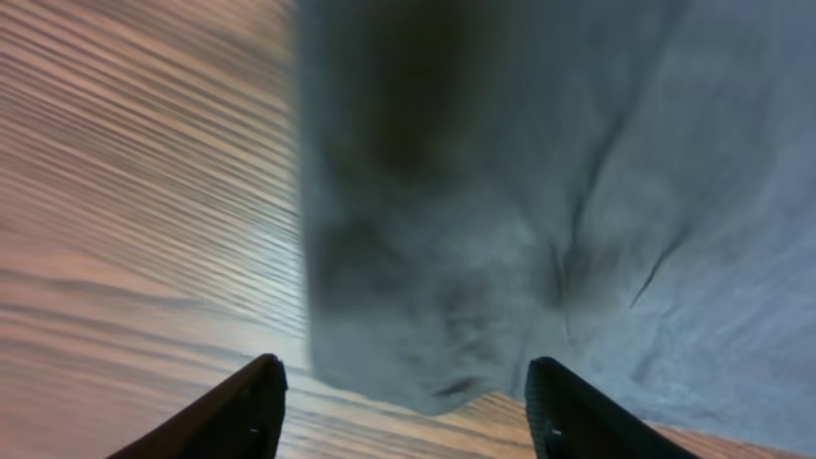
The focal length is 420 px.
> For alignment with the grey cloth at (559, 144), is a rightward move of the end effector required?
Yes.
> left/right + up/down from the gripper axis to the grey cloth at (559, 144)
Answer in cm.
4.4 right, 4.4 up
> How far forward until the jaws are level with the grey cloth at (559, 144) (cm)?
4.6
